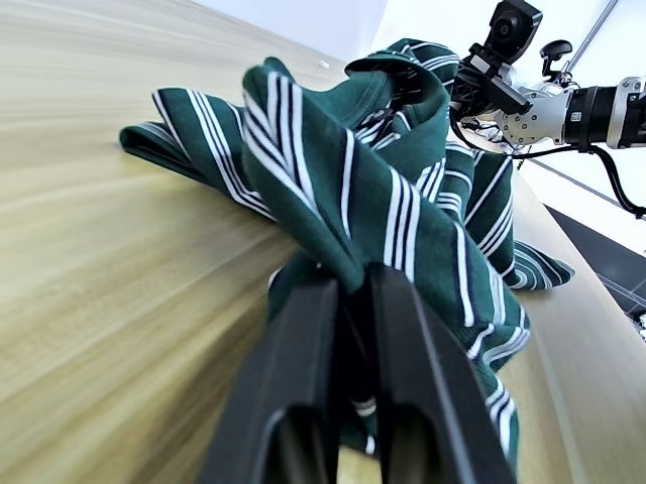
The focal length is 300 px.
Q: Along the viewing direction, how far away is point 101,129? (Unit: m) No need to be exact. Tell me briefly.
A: Roughly 0.18 meters from the viewpoint.
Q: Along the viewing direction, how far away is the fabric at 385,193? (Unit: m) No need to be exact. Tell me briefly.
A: Roughly 0.10 meters from the viewpoint.
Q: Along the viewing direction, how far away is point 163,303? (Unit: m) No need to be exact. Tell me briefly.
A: Roughly 0.11 meters from the viewpoint.
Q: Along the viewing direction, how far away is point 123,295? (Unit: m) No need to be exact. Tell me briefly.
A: Roughly 0.11 meters from the viewpoint.
